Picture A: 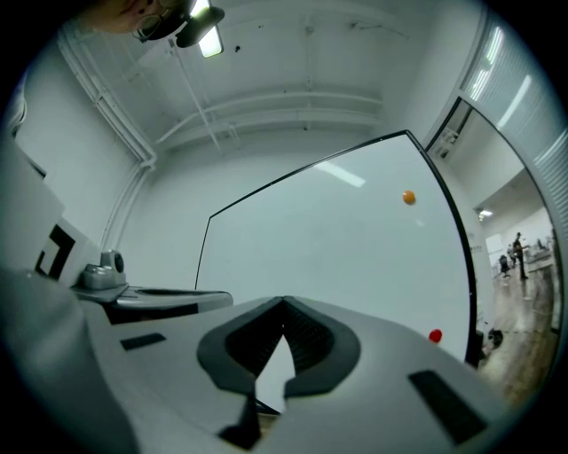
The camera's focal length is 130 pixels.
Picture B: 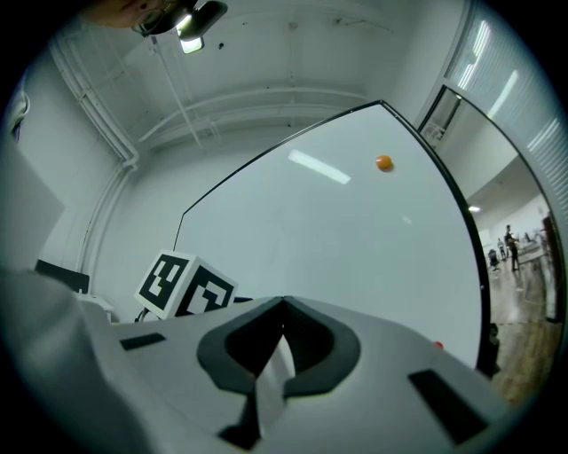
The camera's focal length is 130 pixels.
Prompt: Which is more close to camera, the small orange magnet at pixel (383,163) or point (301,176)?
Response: the small orange magnet at pixel (383,163)

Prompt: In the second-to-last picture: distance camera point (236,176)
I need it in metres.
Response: 1.6m

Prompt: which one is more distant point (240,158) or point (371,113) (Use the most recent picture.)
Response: point (240,158)

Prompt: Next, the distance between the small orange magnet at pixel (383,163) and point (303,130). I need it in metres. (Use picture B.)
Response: 0.3m

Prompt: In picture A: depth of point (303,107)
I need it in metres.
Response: 1.6m

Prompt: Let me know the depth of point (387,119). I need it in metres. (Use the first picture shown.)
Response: 1.3m

